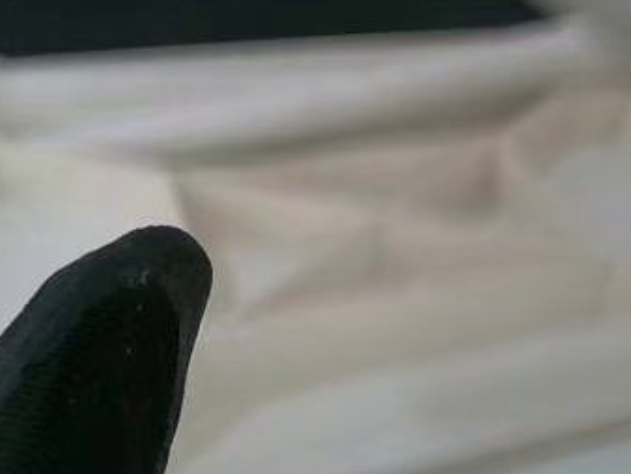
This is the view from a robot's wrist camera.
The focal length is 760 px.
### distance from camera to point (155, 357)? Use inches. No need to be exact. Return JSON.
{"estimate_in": 3}

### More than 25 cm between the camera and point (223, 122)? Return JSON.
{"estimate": true}

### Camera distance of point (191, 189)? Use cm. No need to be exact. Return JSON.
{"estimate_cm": 34}

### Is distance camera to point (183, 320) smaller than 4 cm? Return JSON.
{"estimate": false}

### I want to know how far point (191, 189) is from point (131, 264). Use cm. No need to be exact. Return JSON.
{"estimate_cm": 25}

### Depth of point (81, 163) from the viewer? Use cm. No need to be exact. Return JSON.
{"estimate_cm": 35}

